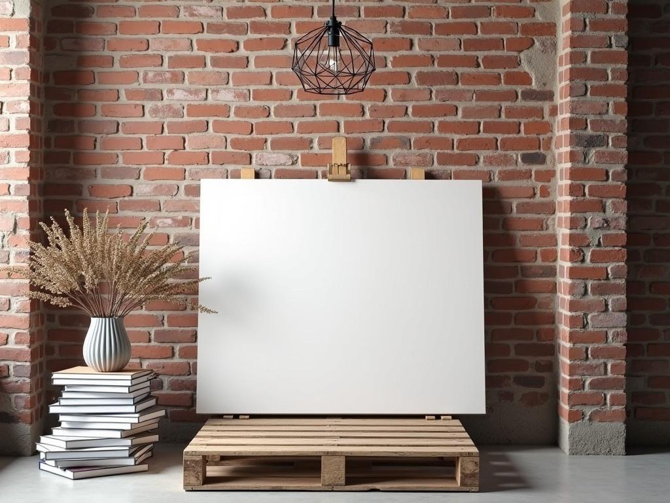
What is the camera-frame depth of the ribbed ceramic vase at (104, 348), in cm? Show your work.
Edge pixels: (106, 317), (106, 372)
Physical size across the view ≈ 27.2 cm
Size in the image = 372 - 317 = 55 px
Focal length ≈ 730 px
Distance from the camera = focal length * physical size / size in the image = 730 * 27.2 / 55 = 361.0 cm
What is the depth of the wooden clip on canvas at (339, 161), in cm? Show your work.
Edge pixels: (339, 136), (339, 181)
Physical size across the view ≈ 24.5 cm
Size in the image = 181 - 136 = 45 px
Distance from the camera = focal length * physical size / size in the image = 730 * 24.5 / 45 = 397.4 cm
